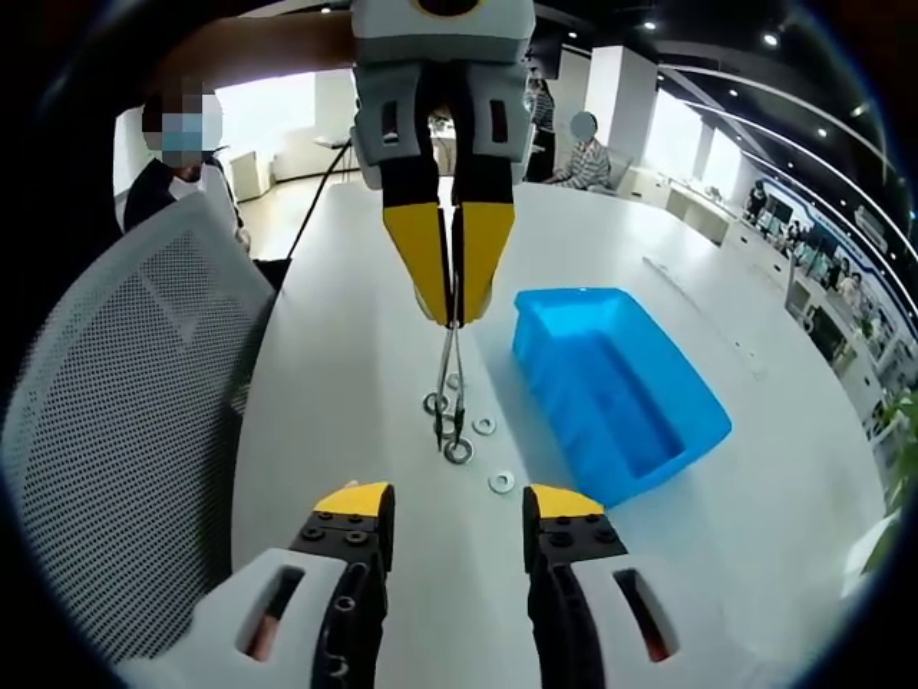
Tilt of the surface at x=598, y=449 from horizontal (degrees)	90
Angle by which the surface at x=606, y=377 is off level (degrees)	0
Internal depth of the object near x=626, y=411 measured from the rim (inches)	2
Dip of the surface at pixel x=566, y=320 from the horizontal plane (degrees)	83
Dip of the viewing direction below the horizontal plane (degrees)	44
